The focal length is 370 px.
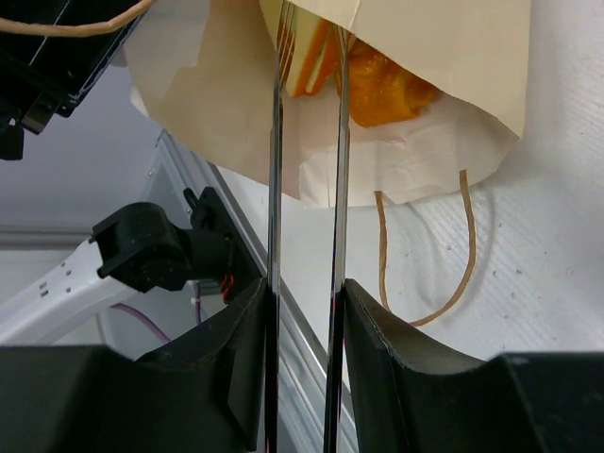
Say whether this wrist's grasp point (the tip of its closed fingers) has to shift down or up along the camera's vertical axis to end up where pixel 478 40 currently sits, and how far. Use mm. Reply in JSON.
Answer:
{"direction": "up", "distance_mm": 102}

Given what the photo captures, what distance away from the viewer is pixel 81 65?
17.7 centimetres

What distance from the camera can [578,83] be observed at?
0.722ft

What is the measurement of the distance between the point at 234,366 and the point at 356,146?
0.261 meters

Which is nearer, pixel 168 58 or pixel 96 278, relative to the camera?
pixel 168 58

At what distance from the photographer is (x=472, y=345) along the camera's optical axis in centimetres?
26.3

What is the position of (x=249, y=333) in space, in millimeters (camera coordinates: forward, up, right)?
(94, -26, -15)

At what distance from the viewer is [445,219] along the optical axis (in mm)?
278

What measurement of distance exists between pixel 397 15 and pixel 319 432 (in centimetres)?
36.1

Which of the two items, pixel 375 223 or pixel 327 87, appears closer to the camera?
pixel 327 87

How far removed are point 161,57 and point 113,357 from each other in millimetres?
208

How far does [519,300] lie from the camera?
0.242 meters

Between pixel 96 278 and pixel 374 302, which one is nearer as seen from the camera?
pixel 374 302

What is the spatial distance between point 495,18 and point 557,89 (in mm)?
94

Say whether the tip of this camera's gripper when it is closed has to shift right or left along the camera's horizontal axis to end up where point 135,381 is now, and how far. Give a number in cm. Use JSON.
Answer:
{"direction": "left", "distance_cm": 1.7}

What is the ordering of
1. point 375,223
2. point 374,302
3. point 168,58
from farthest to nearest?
point 375,223, point 168,58, point 374,302

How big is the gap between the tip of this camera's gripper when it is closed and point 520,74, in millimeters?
136

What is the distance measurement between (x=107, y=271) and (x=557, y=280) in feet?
1.216

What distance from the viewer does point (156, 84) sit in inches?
8.18

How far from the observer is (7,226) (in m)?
0.621

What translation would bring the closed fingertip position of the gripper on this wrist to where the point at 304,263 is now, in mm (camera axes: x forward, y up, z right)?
(239, -15, -4)

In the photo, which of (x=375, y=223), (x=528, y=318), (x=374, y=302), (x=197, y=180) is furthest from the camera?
(x=197, y=180)

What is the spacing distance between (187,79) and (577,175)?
24.1cm

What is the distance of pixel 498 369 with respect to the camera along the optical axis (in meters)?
0.036

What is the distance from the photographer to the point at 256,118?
270 millimetres

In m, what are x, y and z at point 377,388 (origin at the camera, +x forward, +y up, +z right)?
(0.079, -0.033, 0.014)

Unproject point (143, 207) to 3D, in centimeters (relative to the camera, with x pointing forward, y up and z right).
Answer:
(39.2, 2.7, -17.6)
